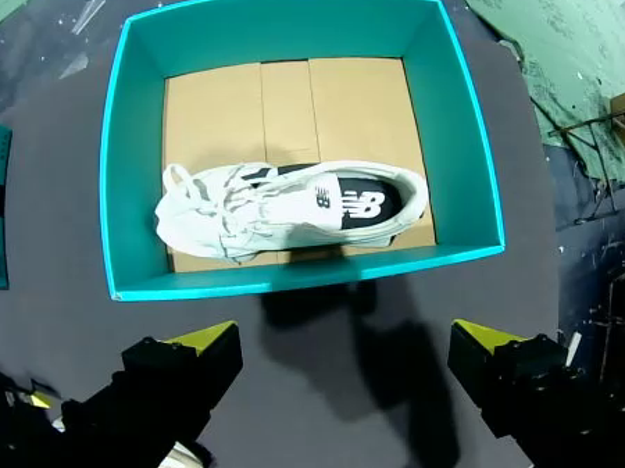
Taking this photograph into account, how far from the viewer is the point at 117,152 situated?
23.4cm

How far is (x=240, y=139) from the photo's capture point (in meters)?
0.357

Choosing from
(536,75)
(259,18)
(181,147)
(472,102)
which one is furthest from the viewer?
(536,75)

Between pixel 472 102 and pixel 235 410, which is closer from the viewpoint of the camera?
pixel 472 102

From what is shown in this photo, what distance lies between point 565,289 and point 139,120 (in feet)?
6.500

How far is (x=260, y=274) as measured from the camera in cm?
27.6

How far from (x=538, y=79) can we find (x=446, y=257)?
1873 millimetres

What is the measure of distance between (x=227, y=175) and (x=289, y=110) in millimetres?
137

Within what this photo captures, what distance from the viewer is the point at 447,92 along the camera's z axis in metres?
0.282

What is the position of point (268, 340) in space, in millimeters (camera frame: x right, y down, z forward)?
(-58, 137, 358)

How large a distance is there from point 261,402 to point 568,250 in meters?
1.799

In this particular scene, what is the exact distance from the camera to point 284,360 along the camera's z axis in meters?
0.359

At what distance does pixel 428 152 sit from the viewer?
35.7 centimetres

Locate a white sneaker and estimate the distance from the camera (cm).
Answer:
(289, 207), 26.6 cm

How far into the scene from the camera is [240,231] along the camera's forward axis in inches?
10.67

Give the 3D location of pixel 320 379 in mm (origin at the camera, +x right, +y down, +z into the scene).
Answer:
(6, 196, 362)

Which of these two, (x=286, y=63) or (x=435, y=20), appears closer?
(x=435, y=20)

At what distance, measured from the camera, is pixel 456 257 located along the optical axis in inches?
9.20
